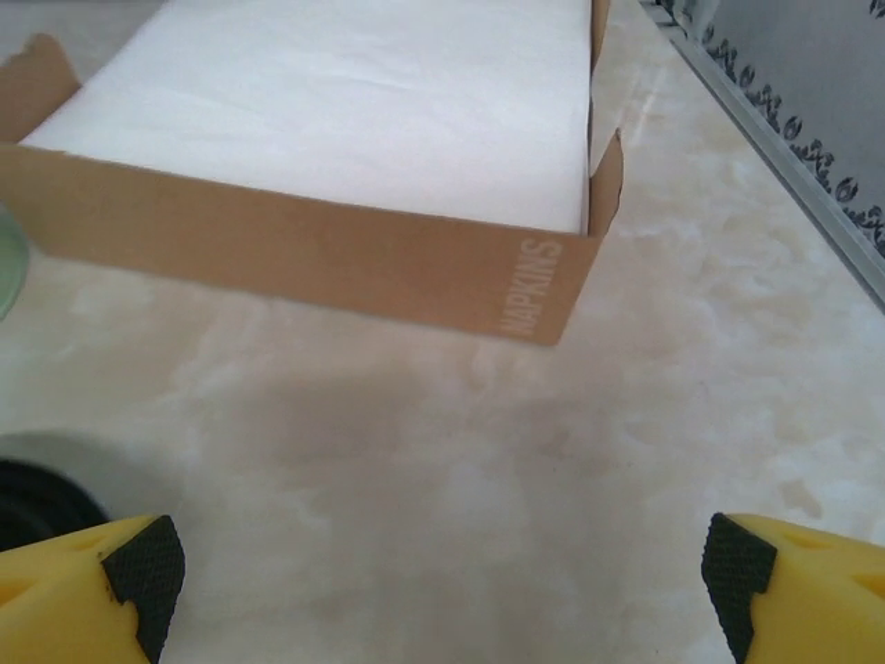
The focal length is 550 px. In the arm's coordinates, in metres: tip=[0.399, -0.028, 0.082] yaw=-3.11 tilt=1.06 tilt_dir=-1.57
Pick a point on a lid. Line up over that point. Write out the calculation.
Lid: at (35, 505)
Spot straight below the gripper: (433, 610)
Offset right in the image ≈ -0.102 m
Offset up in the image ≈ 0.019 m
Image right, in the arm's axes = (cos(yaw), sin(yaw)) = (cos(-3.11), sin(-3.11)) = (-1.000, -0.032)
Image up, in the arm's axes = (-sin(yaw), cos(yaw)) = (0.032, -1.000)
Move = offset right × image right + offset up × image up = -0.102 × (-1.000, -0.032) + 0.019 × (0.032, -1.000) = (0.103, -0.016) m
New position = tip + move = (0.399, -0.028) + (0.103, -0.016) = (0.502, -0.044) m
Length of the move = √(0.103² + (-0.016)²) = 0.104 m
Lined up to begin with (within 0.02 m)? 0.104 ≥ 0.02, so no
